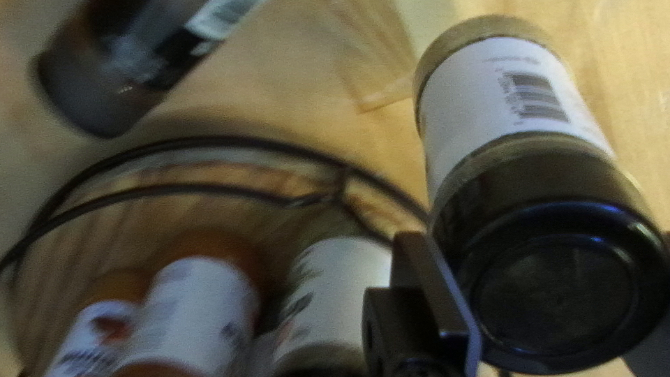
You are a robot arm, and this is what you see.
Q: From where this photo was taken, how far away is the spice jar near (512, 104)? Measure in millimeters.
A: approximately 186 mm
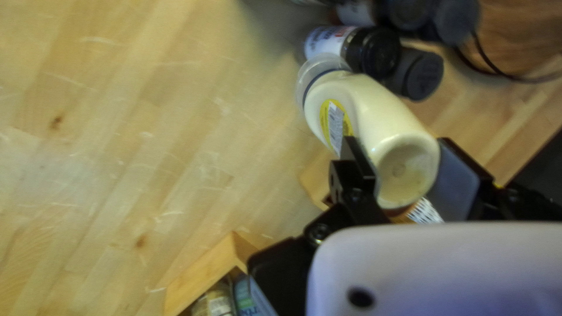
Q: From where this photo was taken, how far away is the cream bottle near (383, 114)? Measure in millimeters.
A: approximately 155 mm
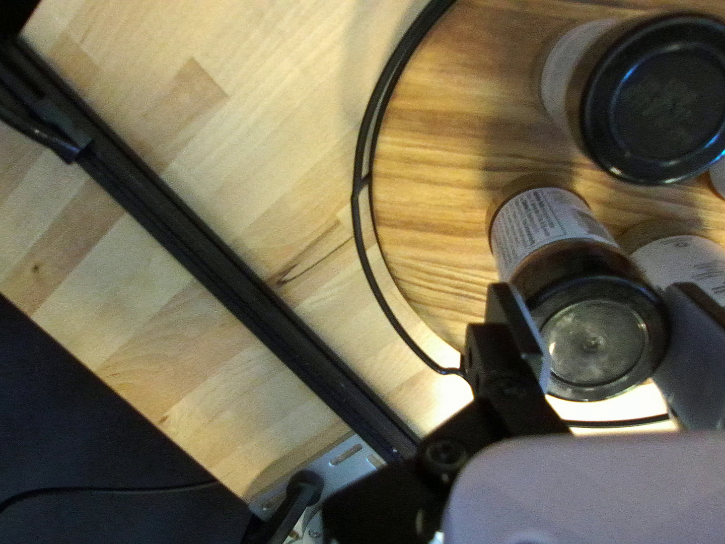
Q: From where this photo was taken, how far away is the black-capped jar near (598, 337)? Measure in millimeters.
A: approximately 151 mm
